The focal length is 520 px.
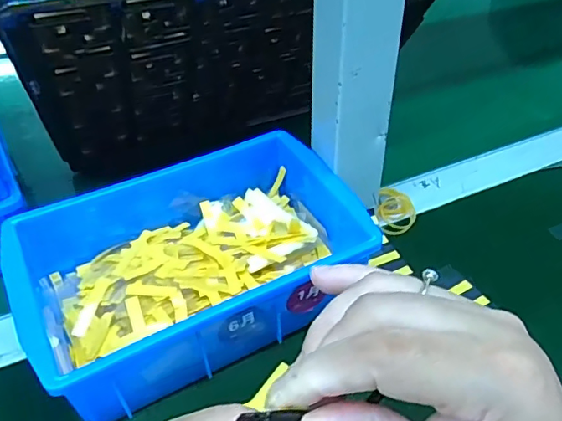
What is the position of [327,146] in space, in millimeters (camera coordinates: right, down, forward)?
(32, -44, 360)

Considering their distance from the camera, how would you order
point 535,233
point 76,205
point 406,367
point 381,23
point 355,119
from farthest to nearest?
point 535,233, point 76,205, point 355,119, point 381,23, point 406,367

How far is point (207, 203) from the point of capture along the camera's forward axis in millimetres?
396

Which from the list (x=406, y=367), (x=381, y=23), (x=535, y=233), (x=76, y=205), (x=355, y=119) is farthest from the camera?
(x=535, y=233)

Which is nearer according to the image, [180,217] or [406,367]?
[406,367]

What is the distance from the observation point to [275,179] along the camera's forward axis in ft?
1.349

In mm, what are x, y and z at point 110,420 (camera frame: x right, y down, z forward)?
(-92, 115, 295)

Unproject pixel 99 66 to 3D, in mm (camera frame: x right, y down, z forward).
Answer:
(-115, -92, 352)

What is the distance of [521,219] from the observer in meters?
0.428

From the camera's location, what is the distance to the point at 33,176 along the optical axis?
563 mm

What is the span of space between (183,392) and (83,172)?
25.1 cm

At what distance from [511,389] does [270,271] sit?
22.7 cm

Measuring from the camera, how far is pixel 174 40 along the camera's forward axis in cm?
34.4

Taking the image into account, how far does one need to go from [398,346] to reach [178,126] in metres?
0.373

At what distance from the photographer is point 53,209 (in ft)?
1.176

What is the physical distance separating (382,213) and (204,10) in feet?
0.661

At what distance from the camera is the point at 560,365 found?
31.7cm

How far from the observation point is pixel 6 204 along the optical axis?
1.178 feet

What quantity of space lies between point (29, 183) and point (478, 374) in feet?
1.734

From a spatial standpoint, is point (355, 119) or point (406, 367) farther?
point (355, 119)

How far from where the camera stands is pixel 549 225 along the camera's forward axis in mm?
423

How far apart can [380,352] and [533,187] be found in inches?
14.17
